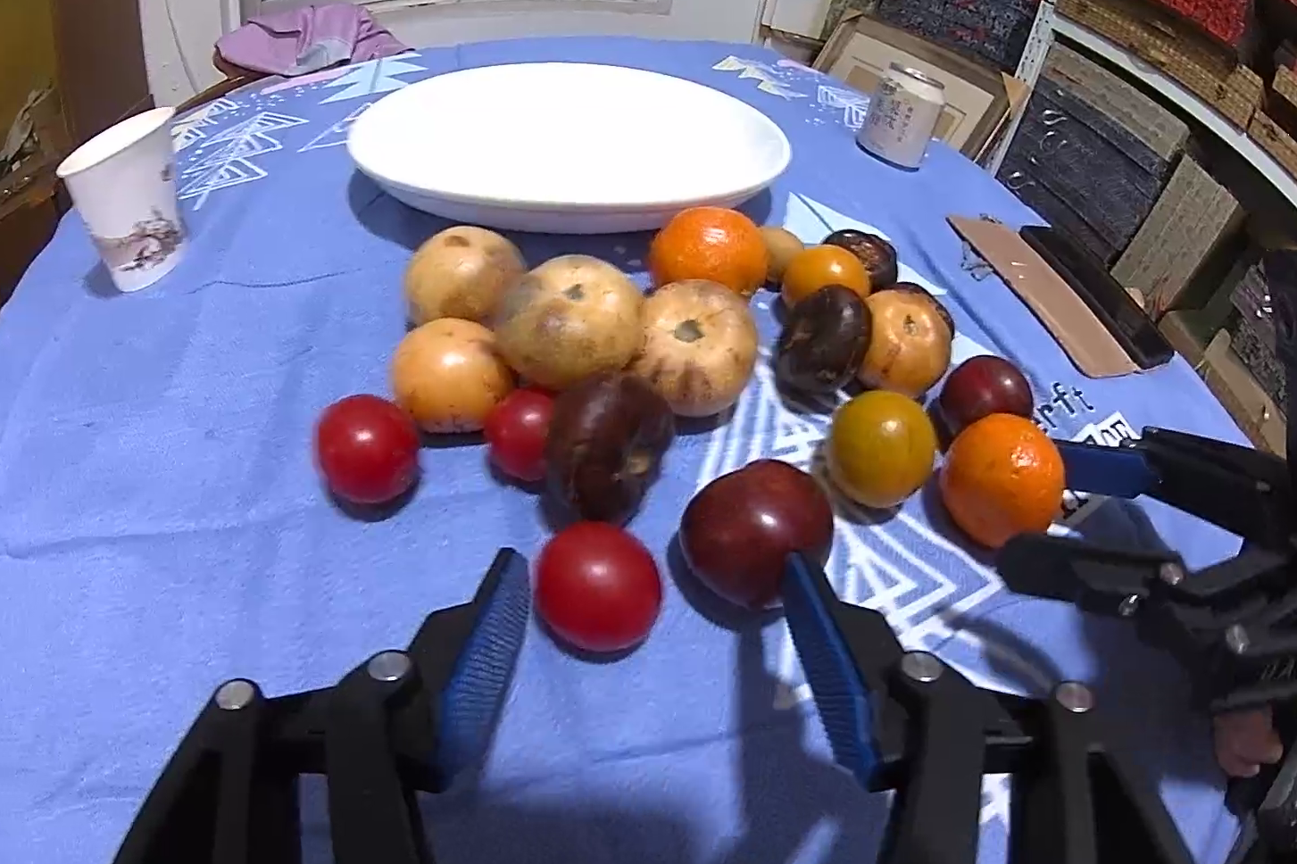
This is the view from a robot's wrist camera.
Prompt: Suppose a fan blew on the tan round fruit at 450,374 from the side that faces away from the centre of the picture. Which way would it get pushed, right or left?
[A] right [B] left
Response: [A]

Prompt: If a waterline drawn on the image rose steadily from its bottom edge, which of the red tomato at 599,584 or the tan round fruit at 450,374 would it reach first?
[A] the tan round fruit [B] the red tomato
Response: [B]

